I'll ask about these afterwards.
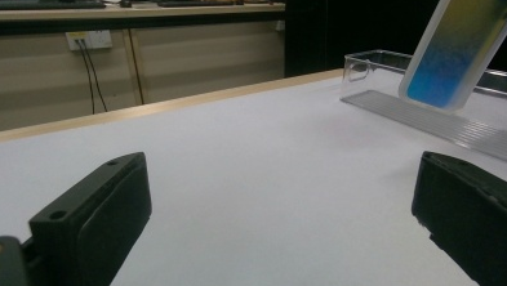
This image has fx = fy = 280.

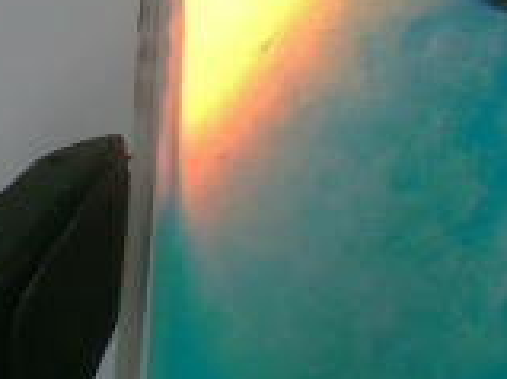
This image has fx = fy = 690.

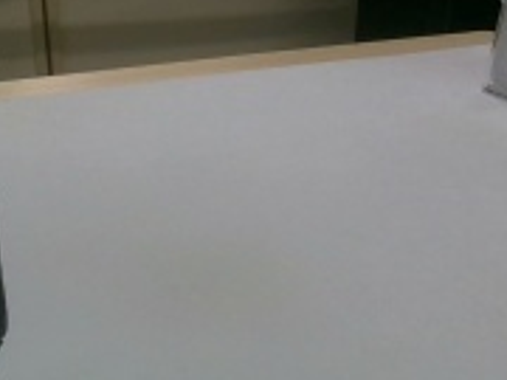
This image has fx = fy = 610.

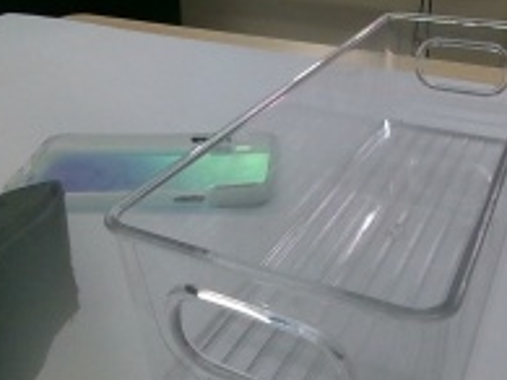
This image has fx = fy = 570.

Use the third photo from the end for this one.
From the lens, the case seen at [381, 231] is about 3.4 inches away.
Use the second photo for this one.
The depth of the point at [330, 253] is 3.4 inches.
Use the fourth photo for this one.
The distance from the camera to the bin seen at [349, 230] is 10.7 inches.
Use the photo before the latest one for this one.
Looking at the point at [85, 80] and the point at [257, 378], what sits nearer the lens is the point at [257, 378].
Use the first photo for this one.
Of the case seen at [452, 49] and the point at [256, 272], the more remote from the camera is the case seen at [452, 49].
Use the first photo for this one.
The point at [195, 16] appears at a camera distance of 44.7 inches.
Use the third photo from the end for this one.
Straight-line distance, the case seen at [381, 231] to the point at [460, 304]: 0.5 inches.
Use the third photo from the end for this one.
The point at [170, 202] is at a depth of 3.5 inches.
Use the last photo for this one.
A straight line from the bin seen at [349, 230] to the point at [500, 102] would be 5.5 inches long.
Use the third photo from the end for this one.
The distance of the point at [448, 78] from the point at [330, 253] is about 1.1 inches.
